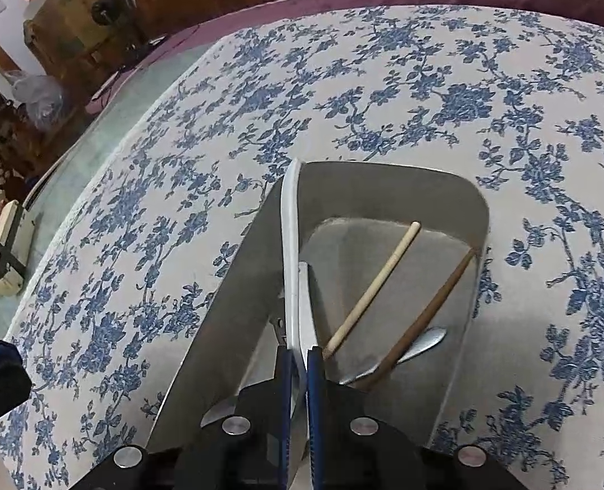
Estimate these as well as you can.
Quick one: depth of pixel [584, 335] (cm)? 14 centimeters
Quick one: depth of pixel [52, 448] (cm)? 22 centimeters
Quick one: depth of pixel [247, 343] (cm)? 20 centimeters
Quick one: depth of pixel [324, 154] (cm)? 29 centimeters
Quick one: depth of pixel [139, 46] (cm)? 142 centimeters
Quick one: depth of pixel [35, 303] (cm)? 36 centimeters
